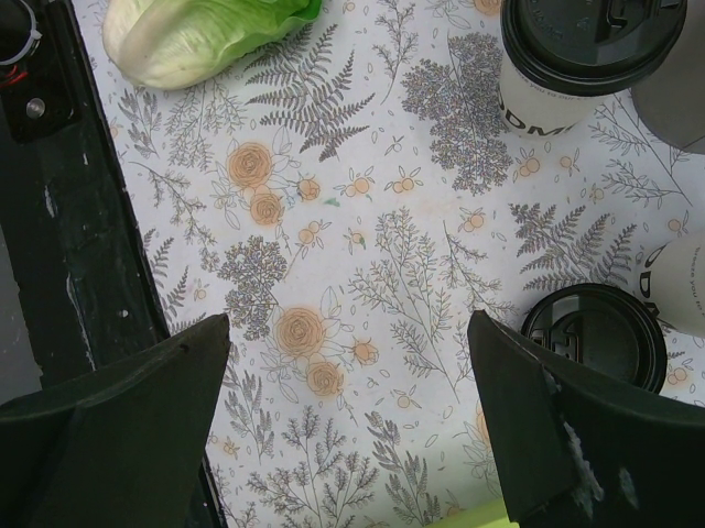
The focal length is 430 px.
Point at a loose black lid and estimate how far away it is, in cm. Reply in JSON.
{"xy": [595, 333], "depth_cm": 29.7}
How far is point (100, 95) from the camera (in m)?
0.397
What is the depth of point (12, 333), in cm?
39.2
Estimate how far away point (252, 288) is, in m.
0.358
